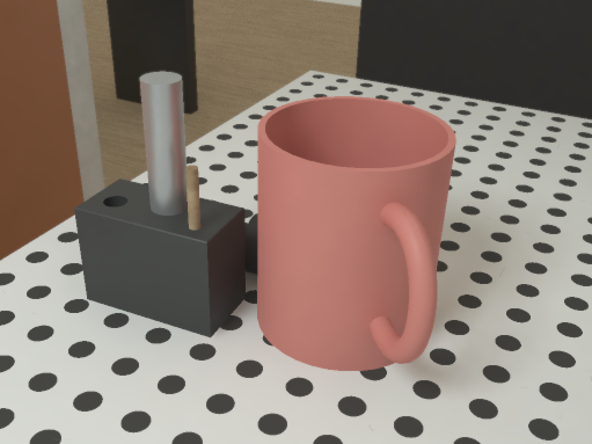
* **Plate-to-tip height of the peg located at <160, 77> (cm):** 6.1 cm
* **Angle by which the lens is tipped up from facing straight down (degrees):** 61°
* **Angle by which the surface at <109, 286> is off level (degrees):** 90°
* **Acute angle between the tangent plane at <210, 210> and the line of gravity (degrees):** 90°
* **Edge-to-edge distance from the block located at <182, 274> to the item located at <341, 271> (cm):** 0.8 cm
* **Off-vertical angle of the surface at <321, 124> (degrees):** 0°
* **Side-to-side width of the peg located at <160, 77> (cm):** 1.7 cm
